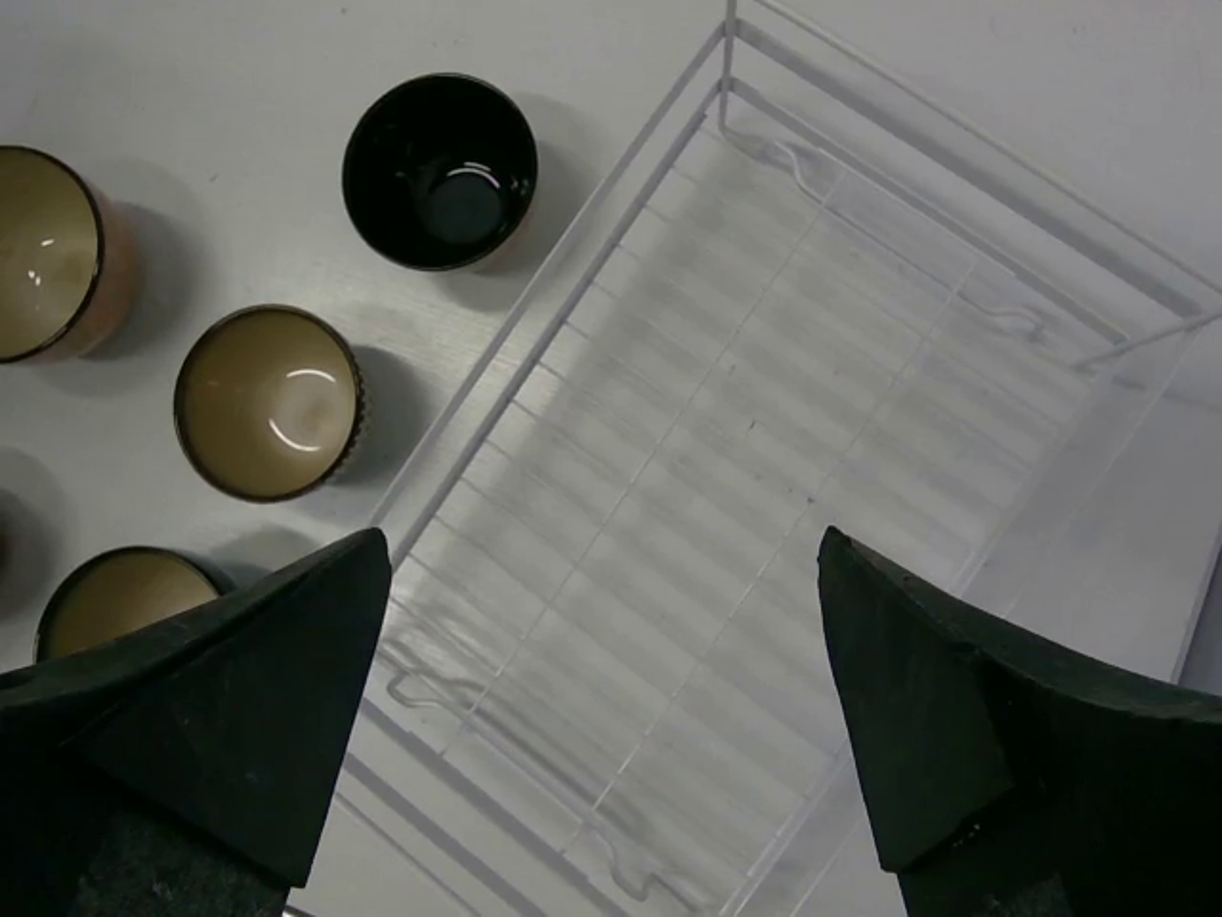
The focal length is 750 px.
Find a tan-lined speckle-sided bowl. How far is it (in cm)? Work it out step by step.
Location: (125, 591)
Opposite edges: (40, 623), (191, 563)
Span in the image = sqrt((191 - 40)^2 + (623 - 563)^2) = 162 px
Real span: about 9.0 cm
Depth = focal length * real span / span in the image = 750 * 9.0 / 162 = 41.7 cm
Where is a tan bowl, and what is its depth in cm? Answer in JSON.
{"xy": [69, 262], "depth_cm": 49.3}
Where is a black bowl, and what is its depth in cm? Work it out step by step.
Location: (443, 157)
Opposite edges: (395, 261), (484, 83)
Span in the image = sqrt((484 - 395)^2 + (261 - 83)^2) = 199 px
Real span: about 11.1 cm
Depth = focal length * real span / span in the image = 750 * 11.1 / 199 = 41.8 cm
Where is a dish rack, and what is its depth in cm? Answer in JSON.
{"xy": [821, 314], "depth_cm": 44.9}
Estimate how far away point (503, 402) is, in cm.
46.1
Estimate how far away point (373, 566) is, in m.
0.142
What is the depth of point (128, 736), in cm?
7.3
